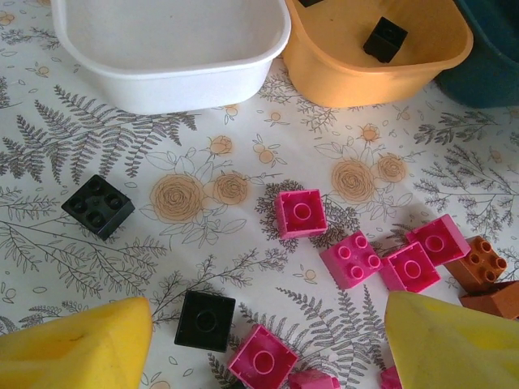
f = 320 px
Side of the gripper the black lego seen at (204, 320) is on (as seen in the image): left
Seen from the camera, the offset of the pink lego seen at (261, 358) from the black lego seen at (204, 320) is 3 cm to the right, 2 cm down and 0 cm back.
